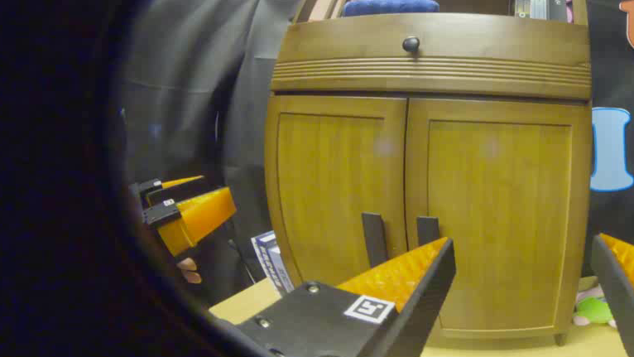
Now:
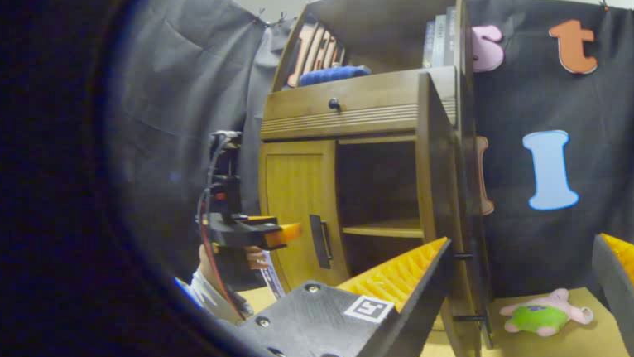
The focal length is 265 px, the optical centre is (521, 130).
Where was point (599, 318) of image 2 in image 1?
out of view
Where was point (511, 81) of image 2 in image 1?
hidden
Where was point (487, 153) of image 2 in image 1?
hidden
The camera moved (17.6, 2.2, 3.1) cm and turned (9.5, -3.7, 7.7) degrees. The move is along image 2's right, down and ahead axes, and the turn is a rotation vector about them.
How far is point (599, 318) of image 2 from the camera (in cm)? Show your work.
In image 1: out of view, so can't triangulate
Depth by eye ≈ 51.7 cm
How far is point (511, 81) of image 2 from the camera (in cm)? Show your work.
In image 1: hidden, so can't triangulate
Depth by eye ≈ 100.6 cm
